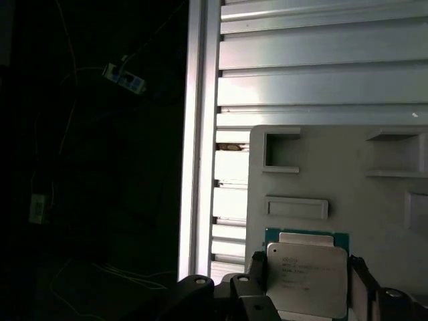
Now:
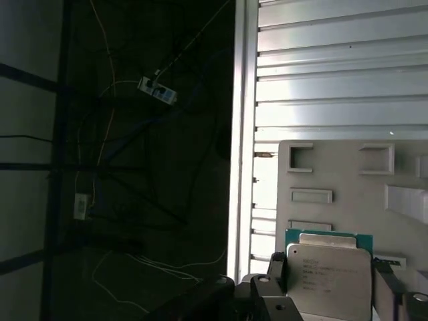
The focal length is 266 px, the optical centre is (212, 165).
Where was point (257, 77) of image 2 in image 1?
[220, 36]
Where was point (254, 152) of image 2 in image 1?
[216, 143]
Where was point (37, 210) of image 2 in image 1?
out of view
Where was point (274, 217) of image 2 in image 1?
[243, 237]
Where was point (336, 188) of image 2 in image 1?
[333, 196]
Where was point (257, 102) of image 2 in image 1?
[220, 71]
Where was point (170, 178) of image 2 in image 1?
[138, 177]
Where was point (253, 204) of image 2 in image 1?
[214, 218]
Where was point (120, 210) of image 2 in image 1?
[82, 214]
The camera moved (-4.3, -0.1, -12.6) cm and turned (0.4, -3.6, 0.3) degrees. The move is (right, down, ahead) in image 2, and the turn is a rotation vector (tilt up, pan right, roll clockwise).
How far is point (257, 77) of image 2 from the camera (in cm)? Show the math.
Same point in image 1: (220, 36)
Lens distortion: small
With the camera's turn undone = (220, 36) rotated by (-0.4, 3.6, -0.3) degrees = (236, 38)
Parallax in y = 38 − 77 = -39 px
Pixels from centre = 38 − 165 = -127 px
Depth = (focal length × move down − pixels from centre × move ahead) ÷ parallax = (266 × (-0.1) − (-127) × (-12.6)) ÷ (-39) = (-26.6 − 1600.2) ÷ (-39) = -1626.8 ÷ (-39) = 41.7 cm
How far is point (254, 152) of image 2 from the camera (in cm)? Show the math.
Same point in image 1: (216, 143)
Lens distortion: small
With the camera's turn undone = (216, 143) rotated by (-0.4, 3.6, -0.3) degrees = (233, 145)
Parallax in x = 233 − 254 = -21 px
Pixels from centre = 233 − 212 = 21 px
Depth = (focal length × move right − pixels from centre × move ahead) ÷ parallax = (266 × (-4.3) − 21 × (-12.6)) ÷ (-21) = (-1143.8 − (-264.6)) ÷ (-21) = -879.2 ÷ (-21) = 41.9 cm
